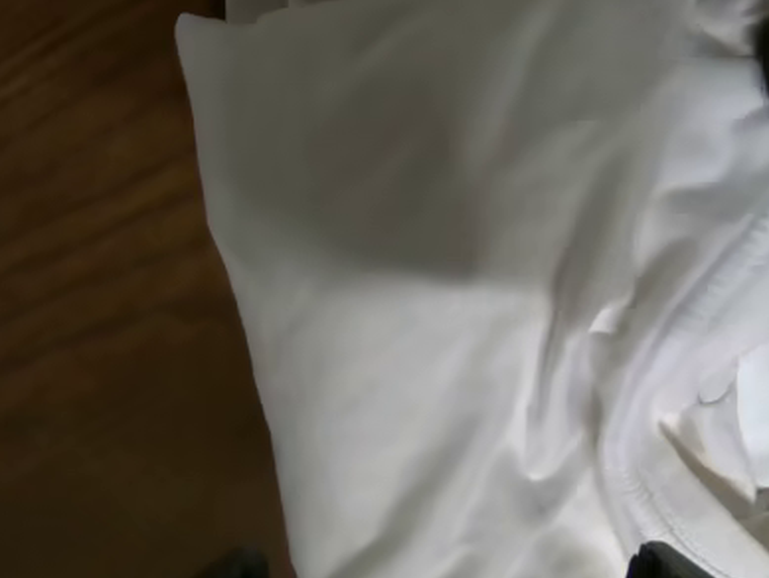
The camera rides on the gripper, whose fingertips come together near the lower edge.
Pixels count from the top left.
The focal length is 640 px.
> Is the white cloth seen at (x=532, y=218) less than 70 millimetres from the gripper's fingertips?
no
